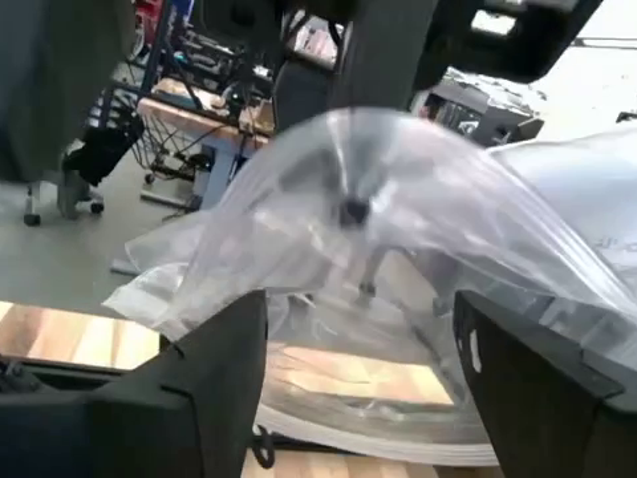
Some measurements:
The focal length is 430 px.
Please report how much more distance separates the camera from the surface at <199, 106> than from the surface at <507, 369>. Answer in a sentence. Relative to the camera, the surface at <199, 106> is deeper than the surface at <507, 369> by 5.5 feet.
Camera distance of the surface at <24, 223>? Answer in a sentence. Looking through the camera, the surface at <24, 223> is about 6.9 feet away.
Depth-wise, the surface at <59, 231> or the surface at <250, 356>: which comes first? Answer in a sentence. Of the surface at <59, 231> and the surface at <250, 356>, nearest the camera position is the surface at <250, 356>.
Work out how far the surface at <72, 356> is from the camera's viewpoint. Answer in a sentence. The z-distance from the camera to the surface at <72, 356> is 1.6 feet.
Is the gap between the camera and the surface at <61, 231> smaller than 12 feet? Yes.
The surface at <199, 106> to the surface at <507, 369>, how far? Answer in a sentence. A straight line from the surface at <199, 106> to the surface at <507, 369> would be 6.0 feet long.
